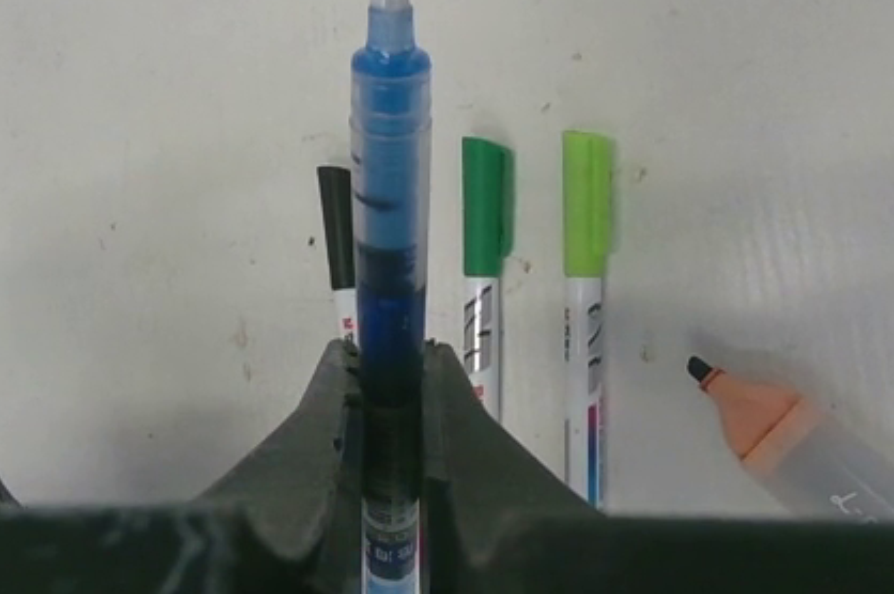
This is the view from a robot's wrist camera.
After swapping the blue pen @ column 390, row 95 with the lime pen @ column 584, row 148, is the blue pen @ column 390, row 95 on the right or left side of the lime pen @ column 584, row 148, as seen by the camera?
=> right
If only the left half of the picture were kept, would the lime pen @ column 584, row 148 be cropped out?
=> yes
Relative to the blue pen @ column 390, row 95, does the lime pen @ column 584, row 148 belong to the foreground or the background of the shot?
=> the background
To bring the camera into contact with one of the blue pen @ column 390, row 95 or the lime pen @ column 584, row 148, which needs less travel?
=> the blue pen
